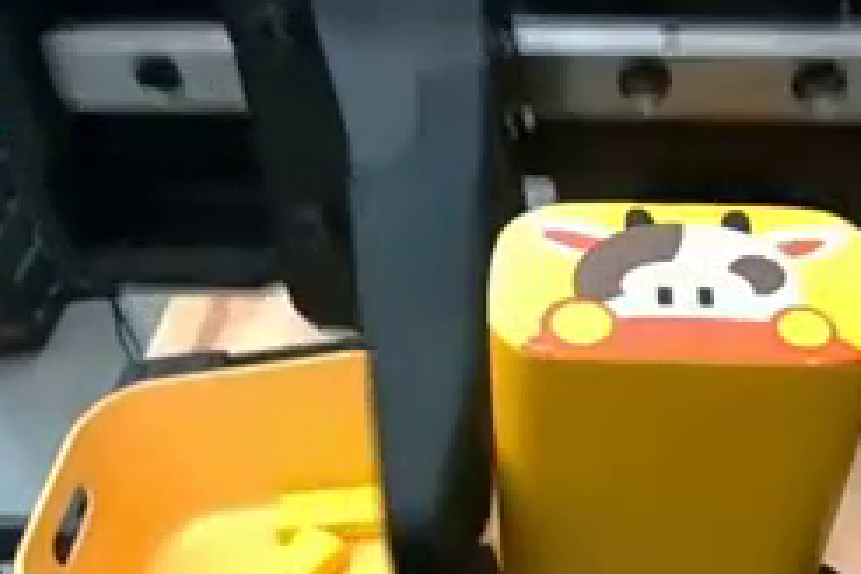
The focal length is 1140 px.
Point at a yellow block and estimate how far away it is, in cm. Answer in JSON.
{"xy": [691, 316], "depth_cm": 7.5}
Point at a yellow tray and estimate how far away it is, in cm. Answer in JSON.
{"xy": [215, 572], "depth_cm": 53.8}
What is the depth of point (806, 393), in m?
0.074
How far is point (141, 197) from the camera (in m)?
0.159
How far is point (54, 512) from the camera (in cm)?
47.8
